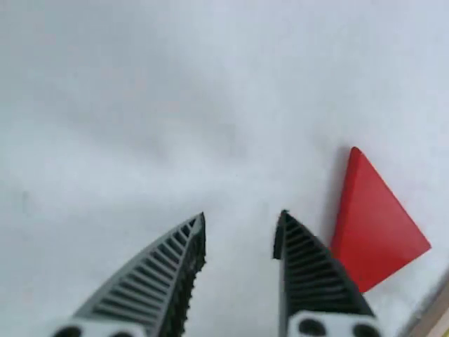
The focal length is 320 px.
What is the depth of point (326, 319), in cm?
7.5
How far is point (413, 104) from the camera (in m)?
0.13
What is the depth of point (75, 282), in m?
0.17
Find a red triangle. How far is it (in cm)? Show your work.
Position in the image: (377, 239)
Edge pixels: (332, 241), (393, 196)
Size in the image = sqrt((393 - 332)^2 + (241 - 196)^2) = 76 px
Real size ≈ 3.5 cm
Depth = focal length * real size / size in the image = 320 * 3.5 / 76 = 14.7 cm
